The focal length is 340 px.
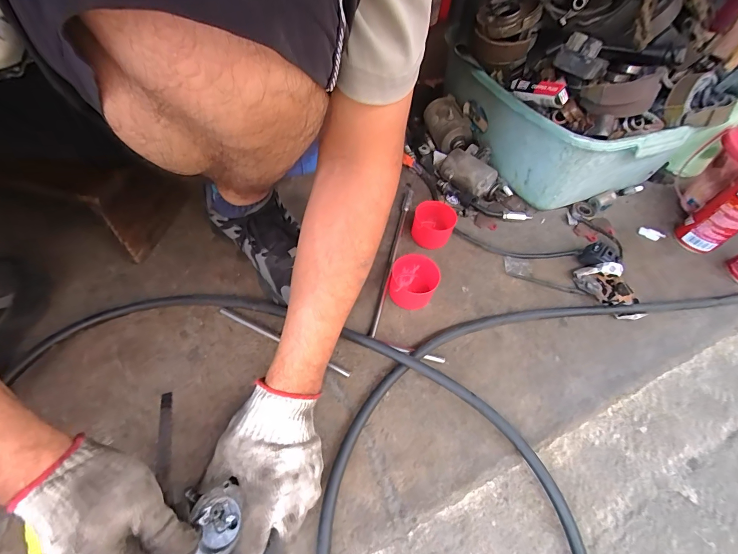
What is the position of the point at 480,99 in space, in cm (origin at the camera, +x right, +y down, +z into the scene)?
(20.8, -33.1, 62.6)

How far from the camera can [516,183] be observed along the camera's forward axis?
0.63m

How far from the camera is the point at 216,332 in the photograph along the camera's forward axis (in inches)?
17.61

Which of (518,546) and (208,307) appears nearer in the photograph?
(518,546)

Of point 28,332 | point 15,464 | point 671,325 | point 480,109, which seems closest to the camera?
point 15,464

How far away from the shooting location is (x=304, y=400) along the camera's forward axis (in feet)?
1.09

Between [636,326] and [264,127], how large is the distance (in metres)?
0.59

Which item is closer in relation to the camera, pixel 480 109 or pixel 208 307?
pixel 208 307

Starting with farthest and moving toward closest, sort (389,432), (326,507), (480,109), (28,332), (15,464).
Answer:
(480,109)
(28,332)
(389,432)
(326,507)
(15,464)

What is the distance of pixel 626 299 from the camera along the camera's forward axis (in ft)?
1.66

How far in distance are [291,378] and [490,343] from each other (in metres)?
0.29

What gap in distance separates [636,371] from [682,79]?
18.58 inches

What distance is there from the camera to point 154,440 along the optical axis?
0.37 meters

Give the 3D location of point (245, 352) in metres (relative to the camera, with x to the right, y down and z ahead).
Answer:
(-0.158, 0.097, 0.431)

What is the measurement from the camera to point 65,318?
446mm

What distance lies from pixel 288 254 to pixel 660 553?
546mm

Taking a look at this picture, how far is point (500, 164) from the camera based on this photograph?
634mm

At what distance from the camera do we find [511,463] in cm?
38.6

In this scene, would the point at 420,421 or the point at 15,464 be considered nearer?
the point at 15,464

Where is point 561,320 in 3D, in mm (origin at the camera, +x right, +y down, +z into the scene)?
(286, 65, 500)

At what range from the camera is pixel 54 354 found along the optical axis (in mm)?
424

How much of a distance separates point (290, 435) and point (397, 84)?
31.1 centimetres

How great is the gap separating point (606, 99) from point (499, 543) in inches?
23.63
